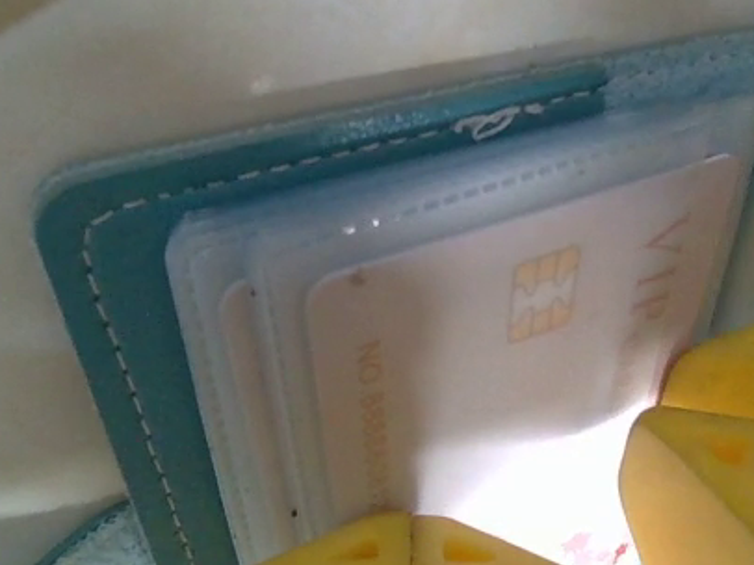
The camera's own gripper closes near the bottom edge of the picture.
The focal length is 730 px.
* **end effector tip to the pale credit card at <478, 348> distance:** 30 mm.
